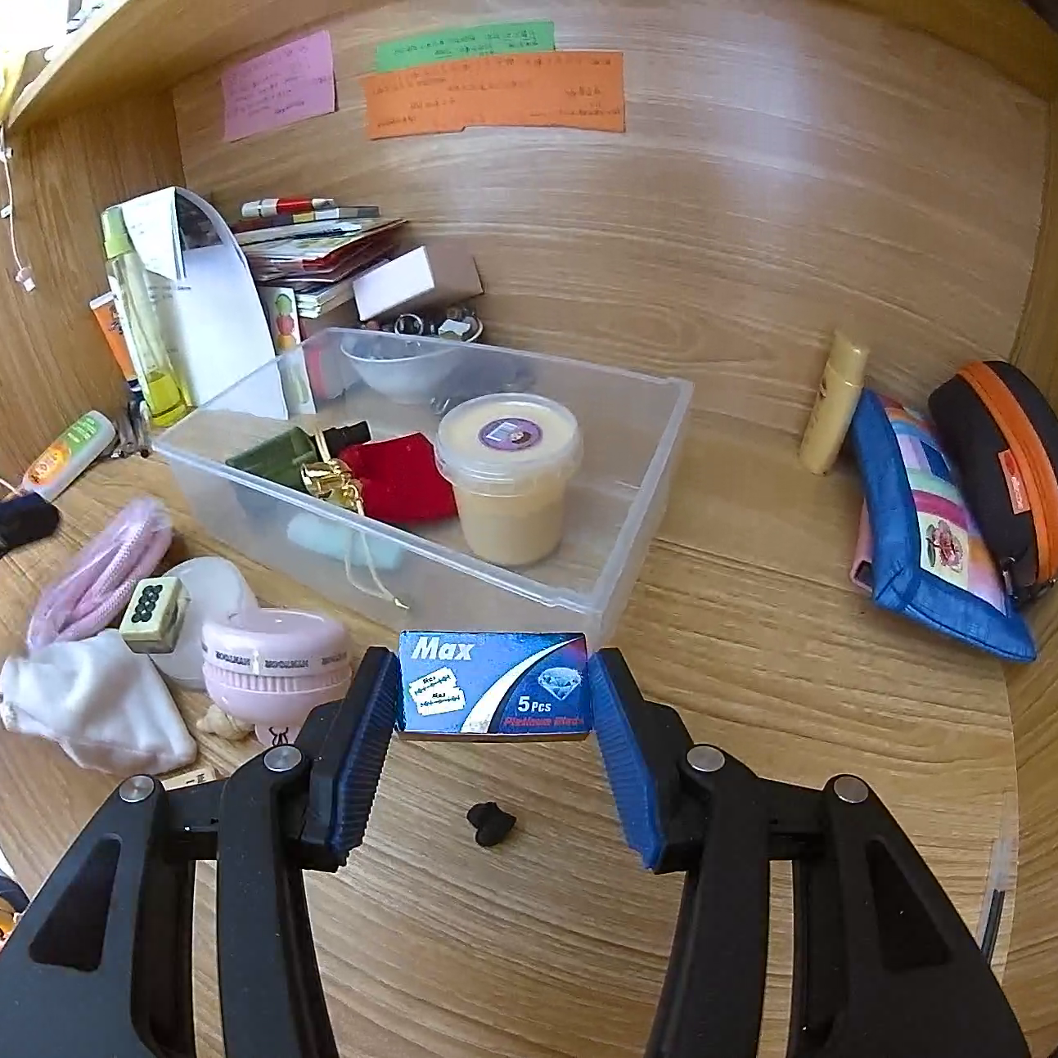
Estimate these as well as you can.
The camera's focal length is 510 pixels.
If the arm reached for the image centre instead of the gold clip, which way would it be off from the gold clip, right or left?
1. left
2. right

2

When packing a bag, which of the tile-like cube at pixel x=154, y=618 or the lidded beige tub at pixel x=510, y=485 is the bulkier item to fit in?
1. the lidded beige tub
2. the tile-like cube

1

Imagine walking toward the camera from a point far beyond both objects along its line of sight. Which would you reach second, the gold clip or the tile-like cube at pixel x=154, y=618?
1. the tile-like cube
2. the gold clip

1

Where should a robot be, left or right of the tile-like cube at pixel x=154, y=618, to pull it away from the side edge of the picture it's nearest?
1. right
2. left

1

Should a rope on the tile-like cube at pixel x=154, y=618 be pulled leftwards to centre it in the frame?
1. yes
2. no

2

